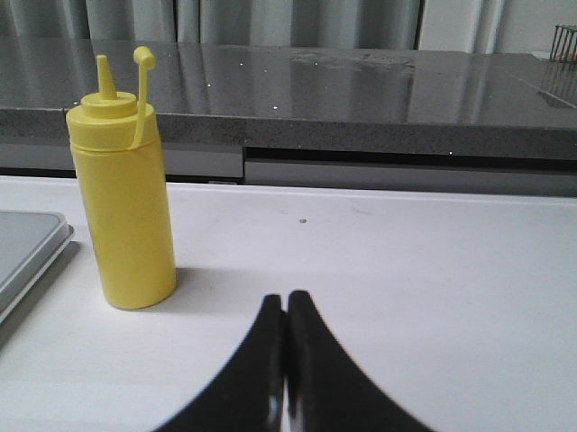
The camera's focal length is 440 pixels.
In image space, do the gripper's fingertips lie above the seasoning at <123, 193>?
no
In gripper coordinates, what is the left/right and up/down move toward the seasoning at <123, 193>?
left: 4.8 in, down: 1.3 in
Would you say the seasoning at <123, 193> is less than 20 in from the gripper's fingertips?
yes
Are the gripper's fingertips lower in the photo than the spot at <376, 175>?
yes
